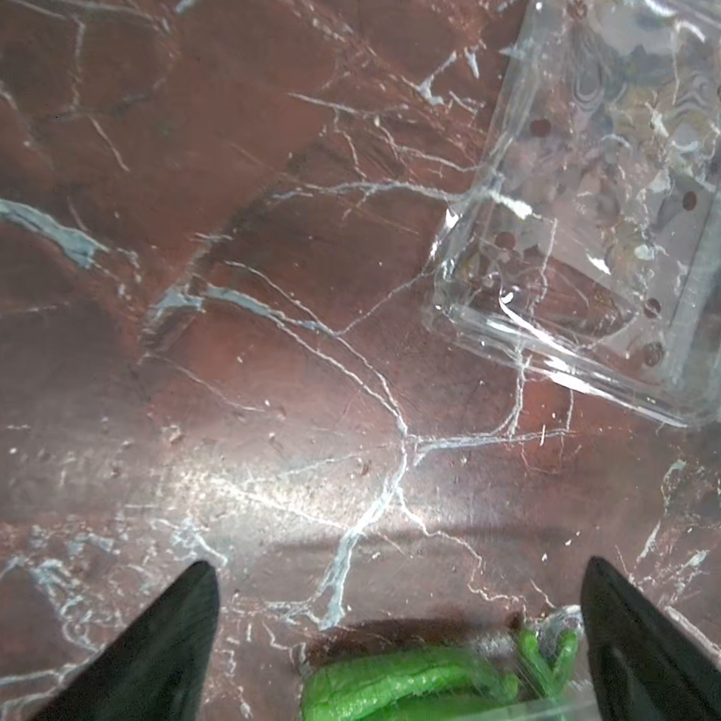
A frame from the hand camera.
[request] Checking alignment with the pepper located at (357, 686): does the arm go left or right?
[reply] Left.
[request] Does the TCP fall short of the pepper located at (357, 686) after 1.5cm along its heading?
[reply] Yes.
[request] How far should the fingers shift up or down, in the wrist frame, to be in line with the pepper located at (357, 686)? Use cm.
[reply] 10.8cm down.
